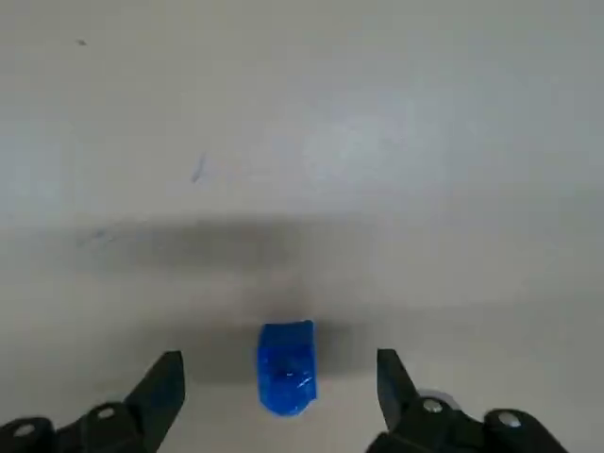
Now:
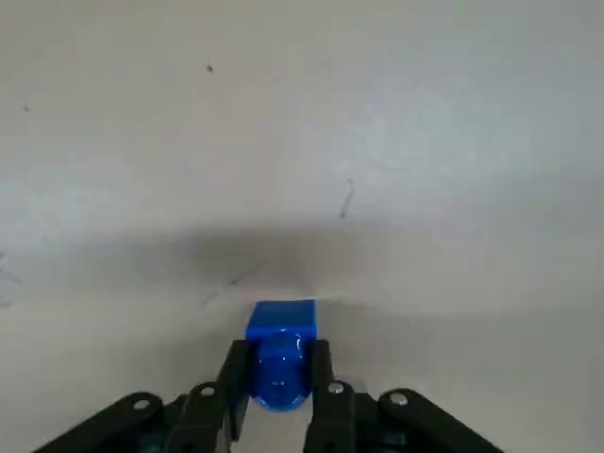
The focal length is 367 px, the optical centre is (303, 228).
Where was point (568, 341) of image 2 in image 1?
[371, 291]
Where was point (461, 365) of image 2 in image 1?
[282, 309]
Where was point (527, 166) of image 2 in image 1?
[342, 140]
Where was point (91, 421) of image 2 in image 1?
on the gripper
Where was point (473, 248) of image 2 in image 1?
[294, 208]
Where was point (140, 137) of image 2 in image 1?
out of view
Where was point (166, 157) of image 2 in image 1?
[25, 110]
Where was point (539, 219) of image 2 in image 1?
[350, 186]
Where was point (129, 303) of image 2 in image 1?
out of view
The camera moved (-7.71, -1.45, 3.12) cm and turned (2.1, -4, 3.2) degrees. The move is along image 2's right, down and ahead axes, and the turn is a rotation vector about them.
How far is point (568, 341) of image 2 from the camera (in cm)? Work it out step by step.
Same point in image 1: (371, 291)
Lens distortion: small
Without the rotation = (371, 291) rotated by (-2.1, 4, -3.2) degrees = (402, 301)
Disparity in x = 402 − 568 = -166 px
Pixels from centre = 402 − 303 = 99 px
Depth = (focal length × move right − pixels from centre × move ahead) / disparity = (367 × (-7.71) − 99 × 3.12) / (-166) = (-2829.57 − 308.88) / (-166) = -3138.45 / (-166) = 18.9 cm
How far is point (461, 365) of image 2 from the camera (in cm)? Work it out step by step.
Same point in image 1: (282, 309)
Lens distortion: small
Without the rotation = (282, 309) rotated by (-2.1, 4, -3.2) degrees = (313, 323)
Disparity in x = 313 − 461 = -148 px
Pixels from centre = 313 − 303 = 10 px
Depth = (focal length × move right − pixels from centre × move ahead) / disparity = (367 × (-7.71) − 10 × 3.12) / (-148) = (-2829.57 − 31.2) / (-148) = -2860.77 / (-148) = 19.3 cm
